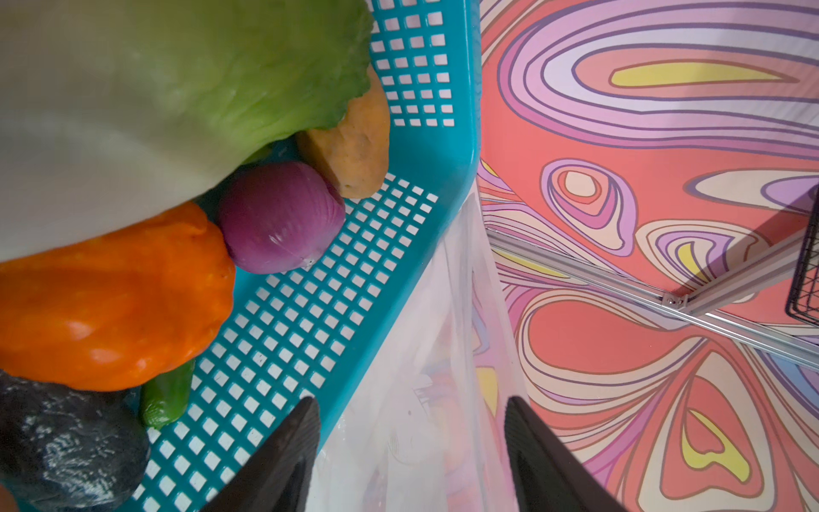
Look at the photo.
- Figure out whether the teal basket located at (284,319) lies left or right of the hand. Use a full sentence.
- Relative to the end effector, the teal basket located at (284,319) falls on the left.
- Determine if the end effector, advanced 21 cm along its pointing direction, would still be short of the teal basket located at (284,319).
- Nope.
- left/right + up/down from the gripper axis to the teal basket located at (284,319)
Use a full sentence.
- Aligning the claw with the teal basket located at (284,319) in the tool frame takes 8.6 cm left and 4.0 cm down.
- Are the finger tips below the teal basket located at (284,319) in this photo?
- Yep.
